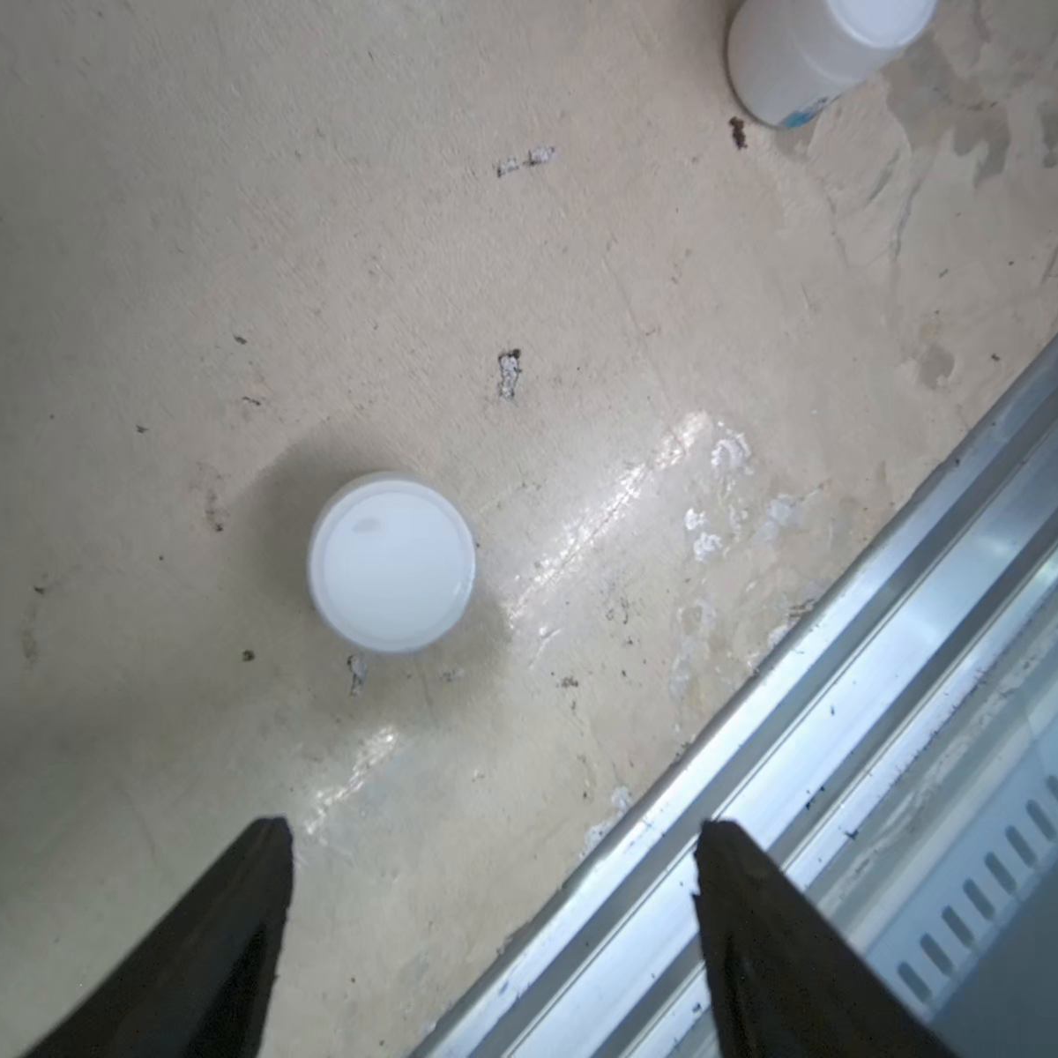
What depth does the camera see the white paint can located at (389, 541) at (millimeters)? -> 112mm.
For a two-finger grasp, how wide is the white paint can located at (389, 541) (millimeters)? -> 32mm.
